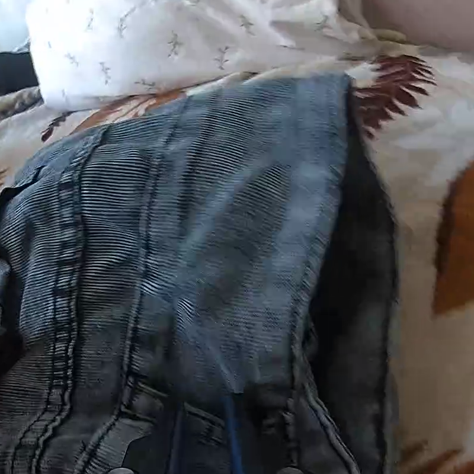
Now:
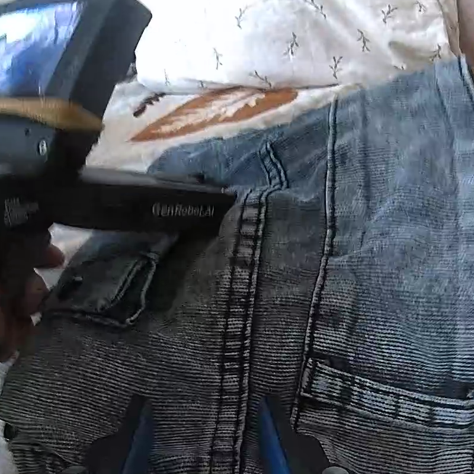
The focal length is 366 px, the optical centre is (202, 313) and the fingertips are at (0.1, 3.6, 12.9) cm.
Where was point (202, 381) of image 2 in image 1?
[33, 395]
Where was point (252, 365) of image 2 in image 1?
[75, 382]
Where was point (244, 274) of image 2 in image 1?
[65, 302]
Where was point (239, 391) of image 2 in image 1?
[63, 403]
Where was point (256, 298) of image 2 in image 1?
[79, 323]
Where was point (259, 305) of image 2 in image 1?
[82, 328]
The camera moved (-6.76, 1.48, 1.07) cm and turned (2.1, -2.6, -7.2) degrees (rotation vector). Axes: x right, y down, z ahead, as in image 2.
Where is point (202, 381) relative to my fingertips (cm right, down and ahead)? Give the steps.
Match in image 1: (33, 395)
Lens distortion: too large to triangulate
Estimated depth: about 12.0 cm
Right of the camera = (x - centre x) * depth / focal length = (202 - 202) * 12.0 / 366 = 0.0 cm
Down from the camera = (y - centre y) * depth / focal length = (381 - 313) * 12.0 / 366 = 2.2 cm
From the fingertips = (right, down, depth) - fingertips = (0.0, 2.2, 12.0) - (0.1, 3.6, 12.9) = (-0.1, -1.4, -0.9) cm
Between the fingers? maybe
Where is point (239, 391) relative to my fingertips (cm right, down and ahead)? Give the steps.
Match in image 1: (63, 403)
Lens distortion: too large to triangulate
Estimated depth: about 11.8 cm
Right of the camera = (x - centre x) * depth / focal length = (239 - 202) * 11.8 / 366 = 1.2 cm
Down from the camera = (y - centre y) * depth / focal length = (391 - 313) * 11.8 / 366 = 2.5 cm
From the fingertips = (right, down, depth) - fingertips = (1.2, 2.5, 11.8) - (0.1, 3.6, 12.9) = (1.1, -1.1, -1.1) cm
Between the fingers? maybe
